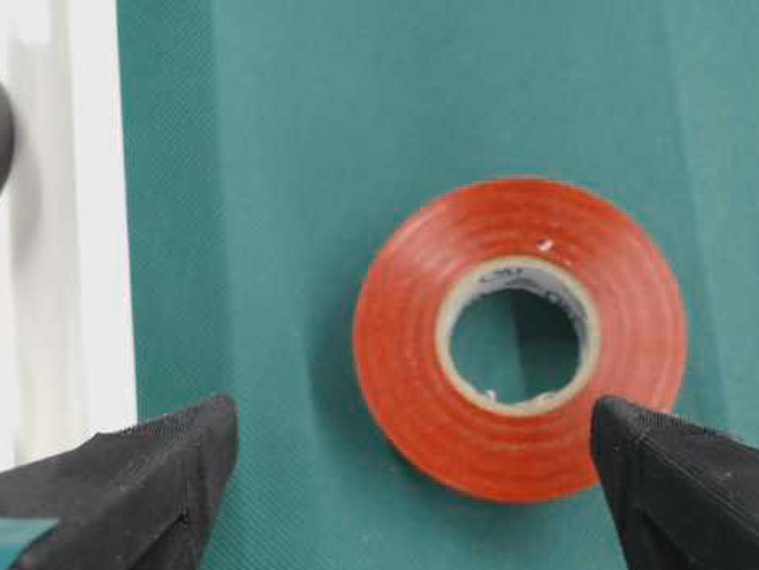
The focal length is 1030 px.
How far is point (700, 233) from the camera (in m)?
0.249
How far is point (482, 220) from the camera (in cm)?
23.3
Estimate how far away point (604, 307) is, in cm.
22.8
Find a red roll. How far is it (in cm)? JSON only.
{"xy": [543, 238], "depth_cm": 23.2}
